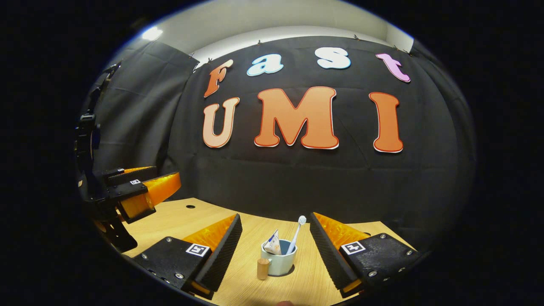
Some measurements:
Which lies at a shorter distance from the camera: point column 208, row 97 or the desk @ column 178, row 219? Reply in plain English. Looking at point column 208, row 97 and the desk @ column 178, row 219, what sits nearer the lens is the desk @ column 178, row 219.
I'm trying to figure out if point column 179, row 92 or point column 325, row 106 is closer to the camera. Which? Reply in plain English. Checking point column 179, row 92 against point column 325, row 106, the one with less depth is point column 325, row 106.
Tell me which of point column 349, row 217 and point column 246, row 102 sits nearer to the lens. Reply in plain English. Of point column 349, row 217 and point column 246, row 102, the shallower in depth is point column 349, row 217.
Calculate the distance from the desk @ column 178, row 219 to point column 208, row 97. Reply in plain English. The segment joining the desk @ column 178, row 219 and point column 208, row 97 has a length of 86.1 cm.
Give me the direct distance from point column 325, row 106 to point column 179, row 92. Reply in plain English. The distance of point column 325, row 106 from point column 179, row 92 is about 111.9 cm.
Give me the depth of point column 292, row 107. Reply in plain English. The estimated depth of point column 292, row 107 from the camera is 53.8 cm.
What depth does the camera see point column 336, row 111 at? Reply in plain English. In this image, the depth of point column 336, row 111 is roughly 47.1 cm.
